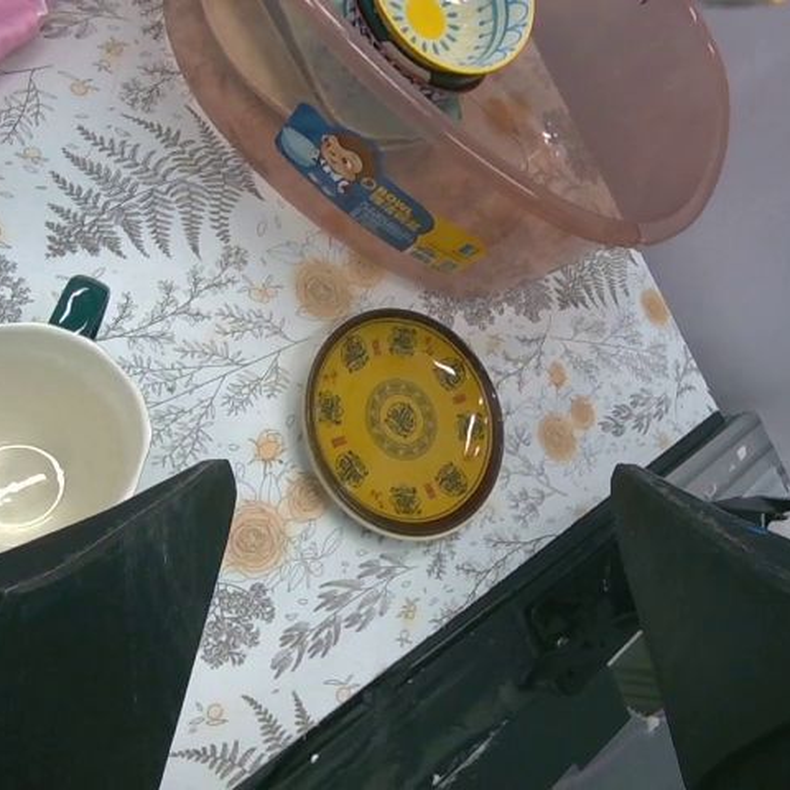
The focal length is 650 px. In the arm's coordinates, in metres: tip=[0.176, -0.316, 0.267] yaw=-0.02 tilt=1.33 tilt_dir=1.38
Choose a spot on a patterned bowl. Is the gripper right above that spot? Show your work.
Patterned bowl: pixel (463, 37)
Spot straight below the gripper: (158, 585)
Error right in the picture: about 0.112 m
Error up in the picture: about 0.360 m
Picture right, in the arm's axes = (cos(yaw), sin(yaw)) = (cos(-0.02), sin(-0.02)) = (1.000, -0.020)
Picture up, in the arm's axes = (-sin(yaw), cos(yaw)) = (0.020, 1.000)
Move = error right * picture right + error up * picture up = 0.112 * (1.000, -0.020) + 0.360 * (0.020, 1.000) = (0.119, 0.358) m
Goal = tip + move = (0.176, -0.316) + (0.119, 0.358) = (0.295, 0.042) m
Distance to move = sqrt(0.119^2 + 0.358^2) = 0.377 m
Lined up (within 0.02 m)? 0.377 >= 0.02, so no
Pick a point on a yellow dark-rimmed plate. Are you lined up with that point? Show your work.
Yellow dark-rimmed plate: pixel (400, 402)
Spot straight below the gripper: (158, 585)
Error right in the picture: about 0.131 m
Error up in the picture: about 0.129 m
Picture right, in the arm's axes = (cos(yaw), sin(yaw)) = (cos(-0.02), sin(-0.02)) = (1.000, -0.020)
Picture up, in the arm's axes = (-sin(yaw), cos(yaw)) = (0.020, 1.000)
Move = error right * picture right + error up * picture up = 0.131 * (1.000, -0.020) + 0.129 * (0.020, 1.000) = (0.134, 0.126) m
Goal = tip + move = (0.176, -0.316) + (0.134, 0.126) = (0.310, -0.190) m
Distance to move = sqrt(0.134^2 + 0.126^2) = 0.184 m
Lined up (within 0.02 m)? 0.184 >= 0.02, so no
